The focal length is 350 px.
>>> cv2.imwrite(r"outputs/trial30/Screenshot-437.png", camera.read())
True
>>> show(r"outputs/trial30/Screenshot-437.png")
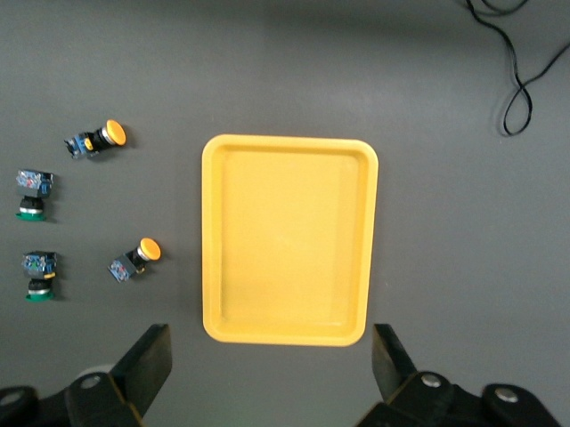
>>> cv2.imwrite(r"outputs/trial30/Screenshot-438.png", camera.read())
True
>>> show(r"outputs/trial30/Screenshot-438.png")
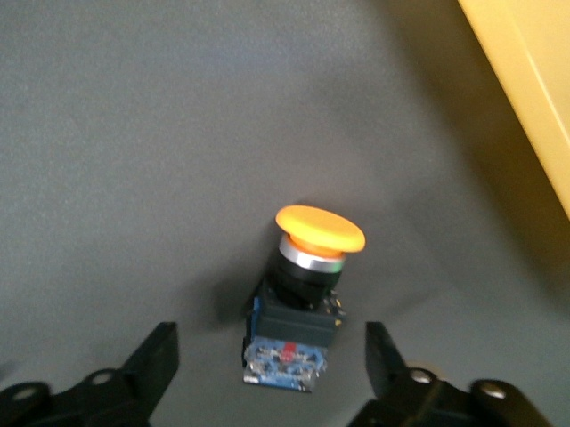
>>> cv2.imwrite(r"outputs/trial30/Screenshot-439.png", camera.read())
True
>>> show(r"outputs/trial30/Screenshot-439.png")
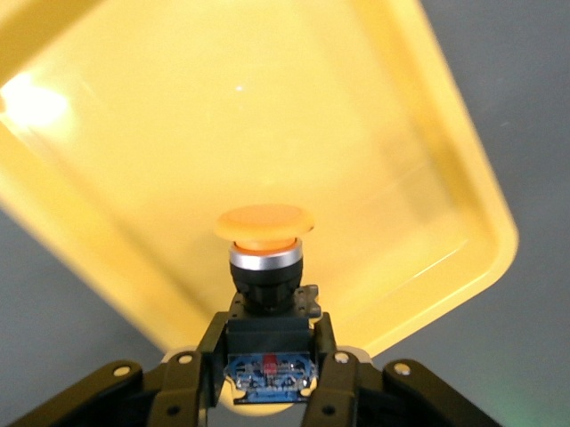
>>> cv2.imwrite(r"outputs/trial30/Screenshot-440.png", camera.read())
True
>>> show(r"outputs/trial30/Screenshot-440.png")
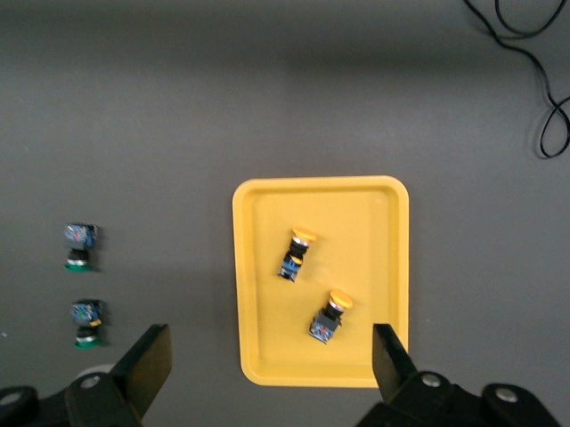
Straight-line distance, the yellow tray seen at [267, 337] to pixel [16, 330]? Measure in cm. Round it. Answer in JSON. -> {"answer_cm": 47}
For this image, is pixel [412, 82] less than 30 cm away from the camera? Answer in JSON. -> {"answer": false}
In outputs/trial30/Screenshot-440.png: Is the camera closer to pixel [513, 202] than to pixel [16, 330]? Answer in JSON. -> {"answer": true}
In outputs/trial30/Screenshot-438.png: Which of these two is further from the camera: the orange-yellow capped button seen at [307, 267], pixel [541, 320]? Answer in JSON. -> {"answer": "pixel [541, 320]"}
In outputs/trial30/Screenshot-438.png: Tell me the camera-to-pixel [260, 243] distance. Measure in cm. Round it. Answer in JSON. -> {"answer_cm": 17}
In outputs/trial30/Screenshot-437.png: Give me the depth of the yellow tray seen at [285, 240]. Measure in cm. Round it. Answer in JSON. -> {"answer_cm": 57}
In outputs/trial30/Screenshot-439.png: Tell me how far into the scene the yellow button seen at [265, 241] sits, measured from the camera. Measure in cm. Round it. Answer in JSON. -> {"answer_cm": 14}
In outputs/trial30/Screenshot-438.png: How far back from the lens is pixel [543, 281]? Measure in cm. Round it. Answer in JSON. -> {"answer_cm": 19}
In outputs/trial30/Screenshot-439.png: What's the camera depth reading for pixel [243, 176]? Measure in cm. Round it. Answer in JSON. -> {"answer_cm": 25}
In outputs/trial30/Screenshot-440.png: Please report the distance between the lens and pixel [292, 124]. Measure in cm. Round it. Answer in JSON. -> {"answer_cm": 54}
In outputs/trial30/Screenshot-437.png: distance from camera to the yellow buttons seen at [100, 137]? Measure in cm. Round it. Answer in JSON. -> {"answer_cm": 52}
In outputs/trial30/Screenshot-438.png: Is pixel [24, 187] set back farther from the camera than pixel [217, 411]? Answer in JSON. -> {"answer": false}
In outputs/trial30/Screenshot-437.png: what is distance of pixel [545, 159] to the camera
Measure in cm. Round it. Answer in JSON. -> {"answer_cm": 54}
